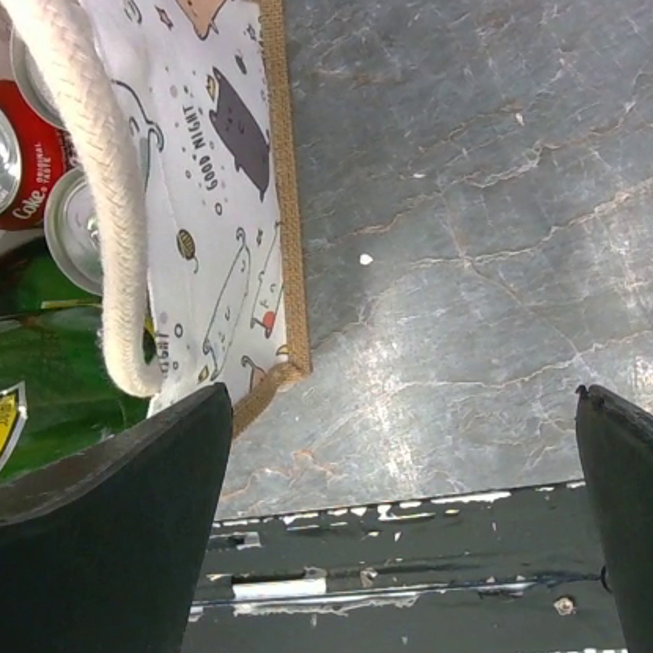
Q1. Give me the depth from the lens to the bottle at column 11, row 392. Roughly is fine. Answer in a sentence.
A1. It's roughly 8 inches from the lens.

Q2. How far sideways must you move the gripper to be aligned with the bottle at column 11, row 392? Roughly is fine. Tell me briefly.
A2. Just about 5 inches left.

